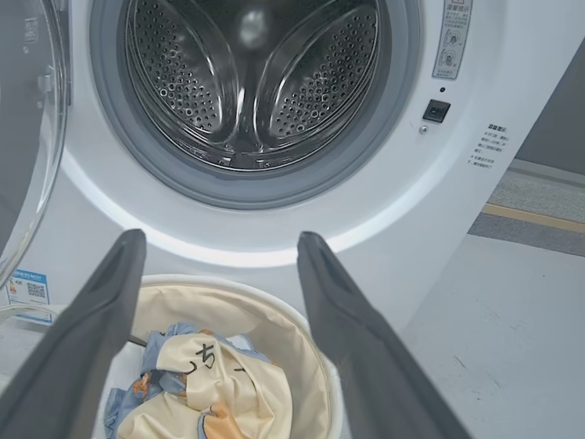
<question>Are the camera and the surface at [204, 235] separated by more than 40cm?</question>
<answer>Yes.</answer>
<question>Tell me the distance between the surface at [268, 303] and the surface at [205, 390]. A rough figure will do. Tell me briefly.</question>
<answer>My estimate is 17cm.</answer>
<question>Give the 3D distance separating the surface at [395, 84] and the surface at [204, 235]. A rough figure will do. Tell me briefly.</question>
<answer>Looks like 29cm.</answer>
